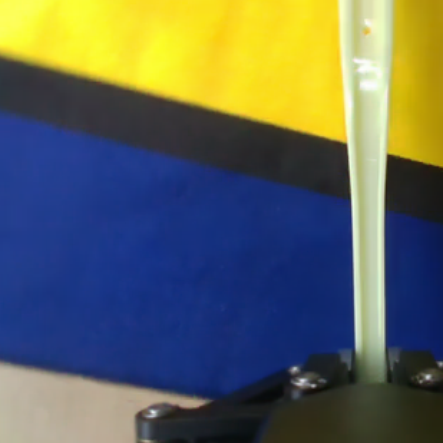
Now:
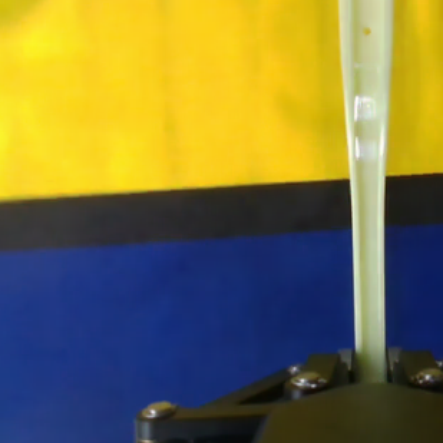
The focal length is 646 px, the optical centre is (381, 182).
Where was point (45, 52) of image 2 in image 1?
out of view
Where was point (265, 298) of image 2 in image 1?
[259, 249]
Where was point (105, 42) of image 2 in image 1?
out of view
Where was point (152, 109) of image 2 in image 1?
[205, 16]
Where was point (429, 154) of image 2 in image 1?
out of view
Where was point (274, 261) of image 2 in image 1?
[280, 213]
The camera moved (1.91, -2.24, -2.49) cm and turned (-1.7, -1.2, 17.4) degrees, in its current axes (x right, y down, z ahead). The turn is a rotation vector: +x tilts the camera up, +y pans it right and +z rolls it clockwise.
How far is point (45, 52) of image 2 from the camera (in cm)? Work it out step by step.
Same point in image 1: out of view, so can't triangulate
Estimated depth ≈ 32.6 cm
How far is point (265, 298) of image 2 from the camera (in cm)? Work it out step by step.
Same point in image 1: (259, 249)
Lens distortion: small
With the camera's turn undone = (259, 249) rotated by (1.7, 1.2, -17.4) degrees = (296, 261)
Shift in y = 261 − 298 = -37 px
Pixels from centre = 261 − 182 = 79 px
Depth = (focal length × move down − pixels from centre × move ahead) / shift = (646 × (-2.24) − 79 × (-2.49)) / (-37) = (-1447.04 − (-196.71)) / (-37) = -1250.33 / (-37) = 33.8 cm
